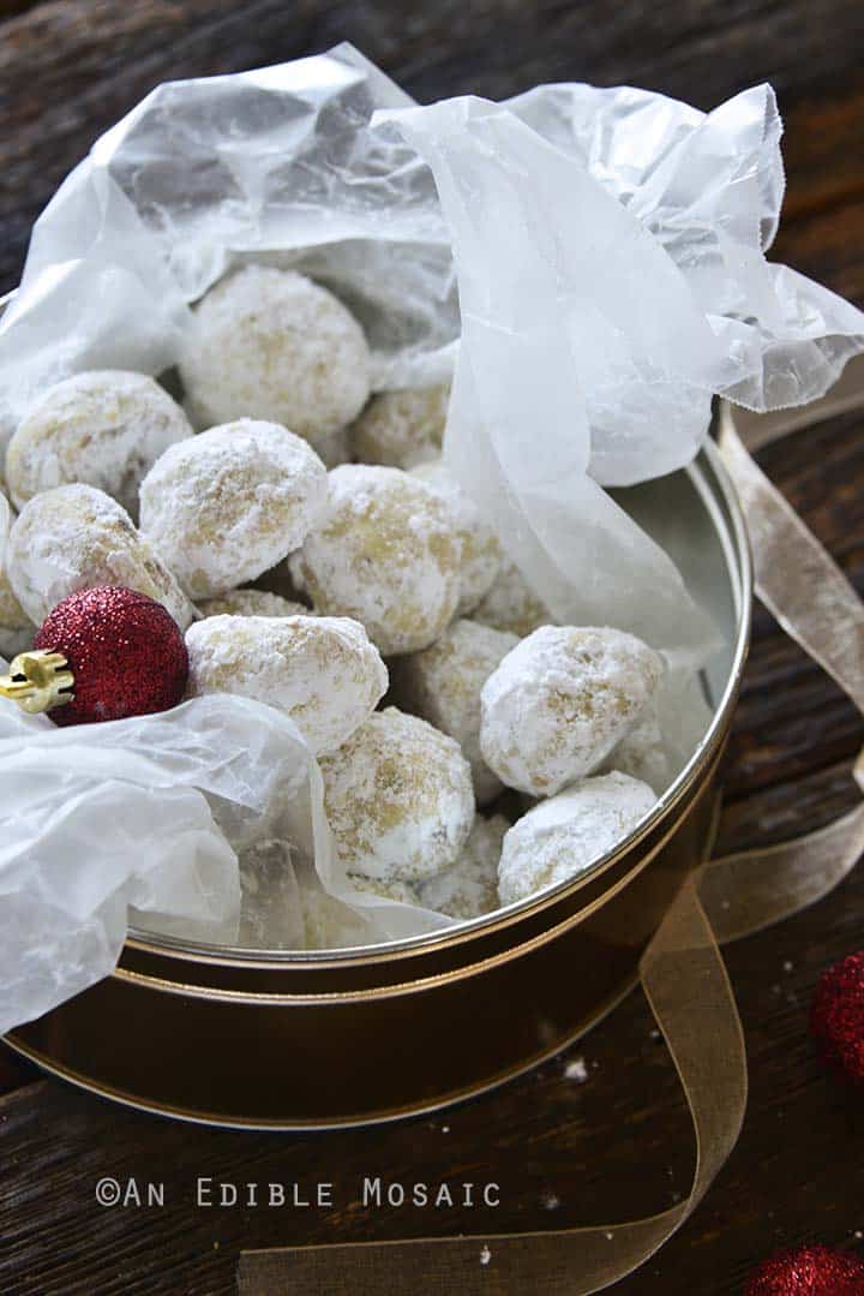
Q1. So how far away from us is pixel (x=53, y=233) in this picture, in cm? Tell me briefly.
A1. The depth is 49.5 centimetres.

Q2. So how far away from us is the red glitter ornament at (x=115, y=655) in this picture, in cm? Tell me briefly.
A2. The depth is 40.6 centimetres.

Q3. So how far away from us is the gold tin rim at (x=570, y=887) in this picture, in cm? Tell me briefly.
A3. The depth is 41.4 centimetres.

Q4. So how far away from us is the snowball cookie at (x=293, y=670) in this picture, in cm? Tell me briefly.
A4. The depth is 41.6 centimetres.

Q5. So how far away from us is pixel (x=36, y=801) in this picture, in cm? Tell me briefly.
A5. The depth is 40.0 centimetres.

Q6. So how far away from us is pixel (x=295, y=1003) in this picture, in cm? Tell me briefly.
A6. The depth is 41.5 centimetres.

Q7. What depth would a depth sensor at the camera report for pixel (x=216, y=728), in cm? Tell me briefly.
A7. Roughly 41.4 centimetres.

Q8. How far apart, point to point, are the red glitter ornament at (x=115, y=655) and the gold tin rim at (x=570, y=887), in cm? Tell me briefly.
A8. It comes to 9.3 centimetres.

